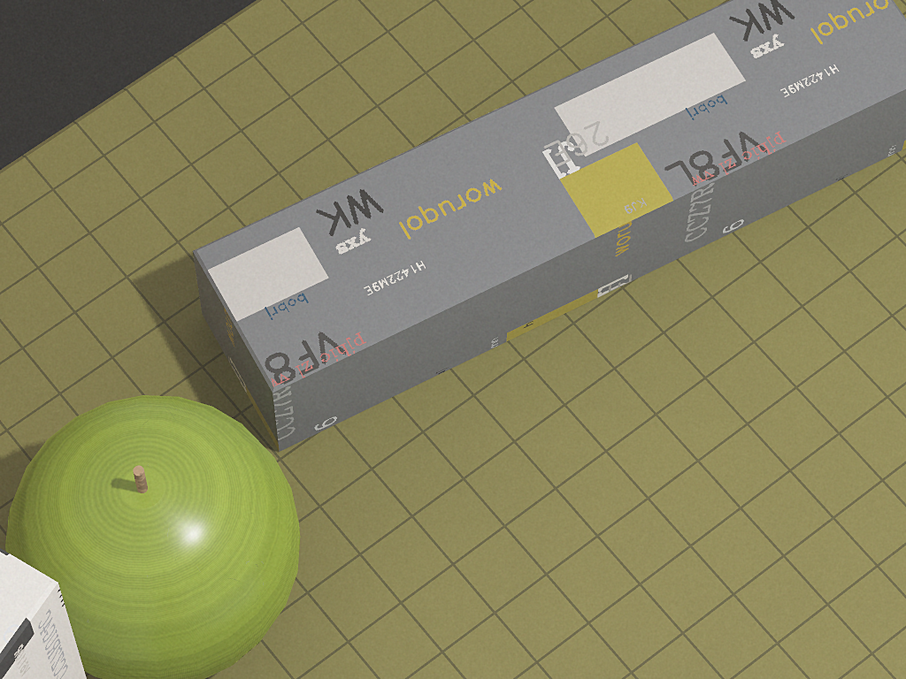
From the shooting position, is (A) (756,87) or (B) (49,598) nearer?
(B) (49,598)

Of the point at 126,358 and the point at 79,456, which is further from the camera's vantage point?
the point at 126,358

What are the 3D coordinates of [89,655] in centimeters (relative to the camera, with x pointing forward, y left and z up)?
(73.3, 8.4, -7.3)

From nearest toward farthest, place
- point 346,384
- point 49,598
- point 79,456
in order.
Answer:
point 49,598, point 79,456, point 346,384

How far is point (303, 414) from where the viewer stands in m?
0.785

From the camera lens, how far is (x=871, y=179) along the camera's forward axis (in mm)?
832

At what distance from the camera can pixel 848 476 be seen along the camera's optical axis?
2.609ft

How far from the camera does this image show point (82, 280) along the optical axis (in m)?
0.818

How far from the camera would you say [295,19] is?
2.798 ft

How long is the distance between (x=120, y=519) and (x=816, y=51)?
0.220m

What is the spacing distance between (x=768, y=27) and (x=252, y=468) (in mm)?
182

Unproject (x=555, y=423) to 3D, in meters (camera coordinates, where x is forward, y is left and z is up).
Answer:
(0.801, -0.026, -0.021)

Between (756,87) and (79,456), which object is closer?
(79,456)

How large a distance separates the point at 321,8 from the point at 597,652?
197 millimetres

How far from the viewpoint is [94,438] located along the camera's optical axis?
0.734m

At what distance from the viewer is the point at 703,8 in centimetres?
85.5

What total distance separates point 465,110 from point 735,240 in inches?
3.14

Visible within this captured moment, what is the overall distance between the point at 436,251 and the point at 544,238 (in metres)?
0.027

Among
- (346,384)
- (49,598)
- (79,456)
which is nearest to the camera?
(49,598)

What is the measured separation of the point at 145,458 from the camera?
0.728 meters

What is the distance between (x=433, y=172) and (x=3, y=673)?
268mm

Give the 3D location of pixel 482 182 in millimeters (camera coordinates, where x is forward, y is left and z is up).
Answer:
(789, -7, 39)

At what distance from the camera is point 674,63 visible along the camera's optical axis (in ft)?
2.640
